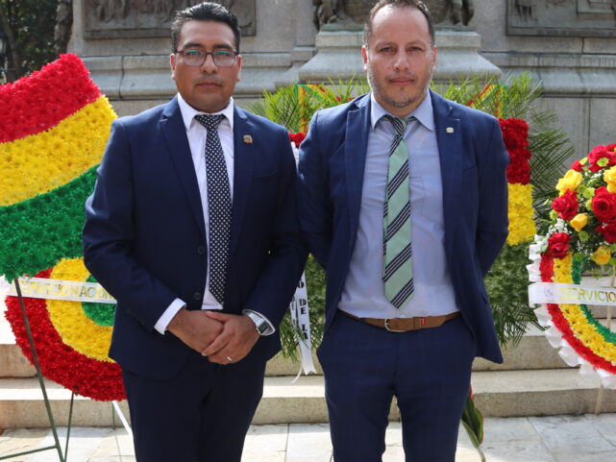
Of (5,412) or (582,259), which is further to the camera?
(5,412)

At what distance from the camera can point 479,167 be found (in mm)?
2651

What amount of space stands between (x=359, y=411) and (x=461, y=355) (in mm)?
400

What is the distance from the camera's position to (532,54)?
8396 millimetres

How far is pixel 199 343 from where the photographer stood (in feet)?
7.96

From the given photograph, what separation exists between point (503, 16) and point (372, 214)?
651 cm

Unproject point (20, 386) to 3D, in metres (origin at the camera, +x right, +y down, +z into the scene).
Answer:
(-1.99, 1.08, 5.34)

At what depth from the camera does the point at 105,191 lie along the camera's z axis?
98.8 inches

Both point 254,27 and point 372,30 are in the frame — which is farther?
point 254,27

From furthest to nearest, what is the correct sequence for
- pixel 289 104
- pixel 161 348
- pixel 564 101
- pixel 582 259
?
1. pixel 564 101
2. pixel 289 104
3. pixel 582 259
4. pixel 161 348

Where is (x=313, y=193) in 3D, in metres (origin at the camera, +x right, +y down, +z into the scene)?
(0.02, -0.13, 2.68)

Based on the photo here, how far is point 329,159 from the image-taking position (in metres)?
2.65

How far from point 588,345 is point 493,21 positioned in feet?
19.1

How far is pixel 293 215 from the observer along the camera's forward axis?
2.73 m

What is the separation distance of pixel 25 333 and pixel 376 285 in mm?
2000

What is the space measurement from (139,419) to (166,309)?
44 centimetres

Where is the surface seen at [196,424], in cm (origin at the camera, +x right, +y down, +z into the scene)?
(-39, 67, 264)

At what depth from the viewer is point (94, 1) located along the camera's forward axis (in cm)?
857

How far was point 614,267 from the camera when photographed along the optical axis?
3.52 meters

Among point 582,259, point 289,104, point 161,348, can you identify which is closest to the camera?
point 161,348

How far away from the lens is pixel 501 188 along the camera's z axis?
2.70 metres

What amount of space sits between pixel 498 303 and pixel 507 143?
0.86m

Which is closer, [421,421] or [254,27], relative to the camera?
[421,421]
